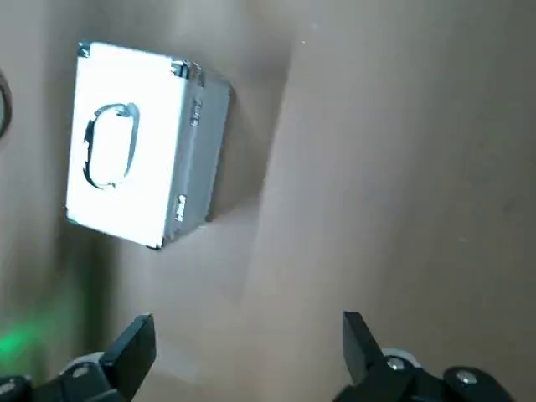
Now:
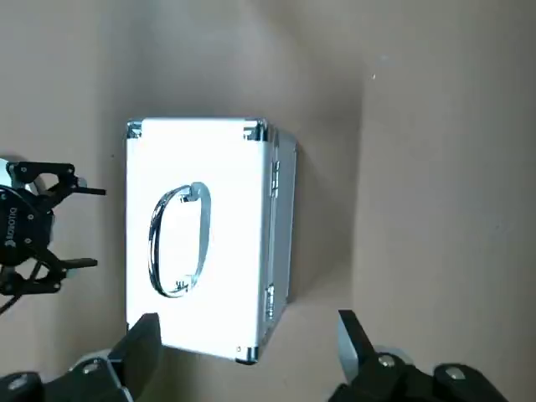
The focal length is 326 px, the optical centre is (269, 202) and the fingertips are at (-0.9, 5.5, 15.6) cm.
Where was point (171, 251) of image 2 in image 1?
[105, 154]
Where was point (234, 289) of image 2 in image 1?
[151, 191]
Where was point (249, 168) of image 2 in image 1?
[171, 98]
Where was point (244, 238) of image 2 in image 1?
[162, 153]
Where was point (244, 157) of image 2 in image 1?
[168, 88]
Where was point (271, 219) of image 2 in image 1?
[189, 143]
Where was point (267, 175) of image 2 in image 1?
[185, 106]
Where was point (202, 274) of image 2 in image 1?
[127, 176]
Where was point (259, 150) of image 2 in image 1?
[179, 85]
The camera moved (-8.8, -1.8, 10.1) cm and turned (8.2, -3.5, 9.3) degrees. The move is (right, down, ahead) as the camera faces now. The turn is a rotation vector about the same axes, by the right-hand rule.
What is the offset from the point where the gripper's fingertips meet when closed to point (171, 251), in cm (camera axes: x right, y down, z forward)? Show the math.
In image 1: (105, 154)
Lens distortion: small
Corrected for the turn = (105, 154) rotated by (-8.2, 3.5, -9.3) degrees = (128, 226)
Parallax in x = 128 - 171 = -43 px
Pixels from centre = 128 - 269 = -141 px
Depth = (focal length × move right - pixels from centre × move ahead) / parallax = (326 × (-8.8) - (-141) × 10.1) / (-43) = (-2868.8 - (-1424.1)) / (-43) = -1444.7 / (-43) = 33.6 cm
Right of the camera = (x - centre x) × depth / focal length = (171 - 269) × 33.6 / 326 = -10.1 cm
Down from the camera = (y - centre y) × depth / focal length = (251 - 202) × 33.6 / 326 = 5.1 cm
Offset = (right, down, depth) - fingertips = (-10.1, 5.1, 33.6) - (-0.9, 5.5, 15.6) = (-9.2, -0.4, 18.0) cm
Between the fingers? no
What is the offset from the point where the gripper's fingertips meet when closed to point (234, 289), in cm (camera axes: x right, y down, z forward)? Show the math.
In image 1: (151, 191)
Lens distortion: small
Corrected for the turn = (151, 191) rotated by (-8.2, 3.5, -9.3) degrees = (176, 255)
Parallax in x = 176 - 234 = -58 px
Pixels from centre = 176 - 269 = -93 px
Depth = (focal length × move right - pixels from centre × move ahead) / parallax = (326 × (-8.8) - (-93) × 10.1) / (-58) = (-2868.8 - (-939.3)) / (-58) = -1929.5 / (-58) = 33.3 cm
Right of the camera = (x - centre x) × depth / focal length = (234 - 269) × 33.3 / 326 = -3.6 cm
Down from the camera = (y - centre y) × depth / focal length = (289 - 202) × 33.3 / 326 = 8.9 cm
Offset = (right, down, depth) - fingertips = (-3.6, 8.9, 33.3) - (-0.9, 5.5, 15.6) = (-2.7, 3.4, 17.7) cm
Between the fingers? no
